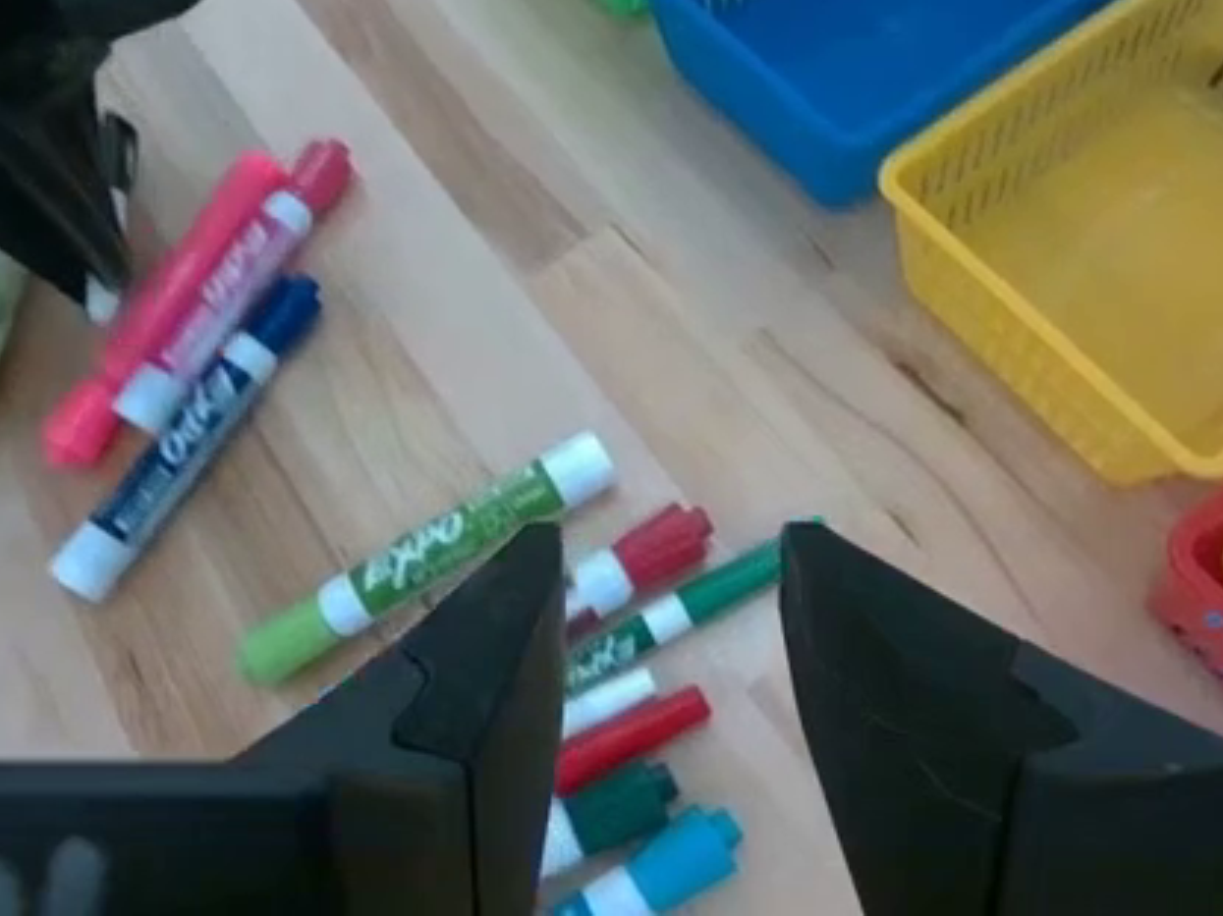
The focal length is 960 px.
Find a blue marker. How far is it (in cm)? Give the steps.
Position in the image: (95, 558)
Endpoints: (70, 591), (308, 279)
Apparent size = sqrt((308 - 70)**2 + (591 - 279)**2) = 392 px
Real size ~ 11.9 cm
Depth = focal length * real size / apparent size = 960 * 11.9 / 392 = 29.1 cm
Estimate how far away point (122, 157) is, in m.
0.354
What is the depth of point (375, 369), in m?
0.319
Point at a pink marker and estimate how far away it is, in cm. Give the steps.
Position in the image: (78, 431)
Endpoints: (55, 464), (267, 156)
Apparent size = sqrt((267 - 55)**2 + (464 - 156)**2) = 374 px
Real size ~ 12.6 cm
Depth = focal length * real size / apparent size = 960 * 12.6 / 374 = 32.3 cm
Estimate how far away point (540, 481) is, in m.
0.278
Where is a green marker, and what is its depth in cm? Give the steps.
Position in the image: (567, 475)
Endpoints: (243, 665), (607, 452)
Apparent size = sqrt((607 - 243)**2 + (665 - 452)**2) = 422 px
Real size ~ 11.9 cm
Depth = focal length * real size / apparent size = 960 * 11.9 / 422 = 27.1 cm
